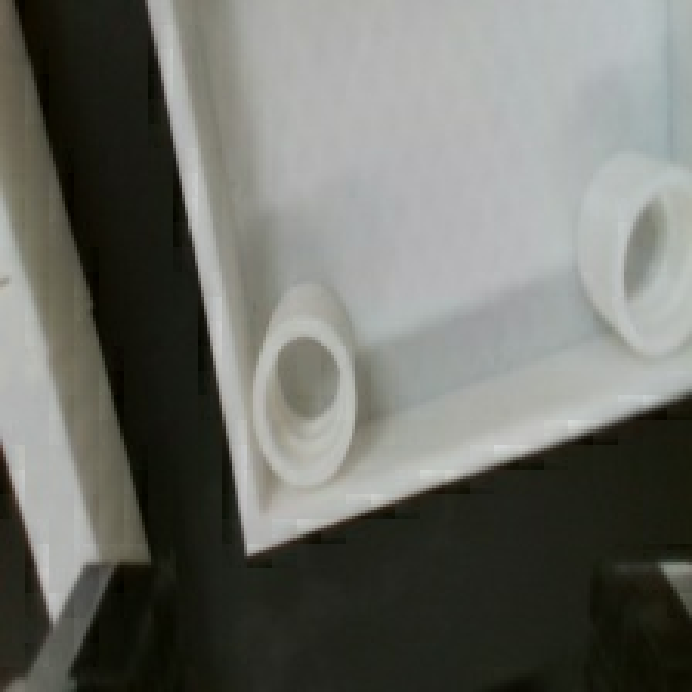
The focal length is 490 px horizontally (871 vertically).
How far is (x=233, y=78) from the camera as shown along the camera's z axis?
0.525 ft

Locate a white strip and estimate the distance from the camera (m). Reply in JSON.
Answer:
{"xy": [38, 341], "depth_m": 0.148}

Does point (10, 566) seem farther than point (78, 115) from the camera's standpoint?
Yes

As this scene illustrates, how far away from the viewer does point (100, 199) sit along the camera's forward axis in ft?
0.550

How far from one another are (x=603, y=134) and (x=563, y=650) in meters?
0.120

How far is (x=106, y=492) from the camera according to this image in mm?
168

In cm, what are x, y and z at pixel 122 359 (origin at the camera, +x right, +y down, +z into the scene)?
(-8.3, 0.4, 17.8)

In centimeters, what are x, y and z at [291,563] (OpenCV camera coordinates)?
(-2.3, 5.0, 19.4)

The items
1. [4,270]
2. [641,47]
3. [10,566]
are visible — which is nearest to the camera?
[4,270]

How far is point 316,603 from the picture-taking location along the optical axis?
0.197m

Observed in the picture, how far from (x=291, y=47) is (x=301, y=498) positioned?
8.3 cm

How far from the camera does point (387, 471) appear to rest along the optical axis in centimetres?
15.7

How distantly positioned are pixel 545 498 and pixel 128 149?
0.170 metres

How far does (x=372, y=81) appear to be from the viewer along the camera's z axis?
162 mm

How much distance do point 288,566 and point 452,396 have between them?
75 millimetres

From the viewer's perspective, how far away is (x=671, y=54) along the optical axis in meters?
0.163

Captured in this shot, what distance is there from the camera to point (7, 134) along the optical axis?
0.478 feet

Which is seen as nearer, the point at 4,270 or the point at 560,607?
the point at 4,270
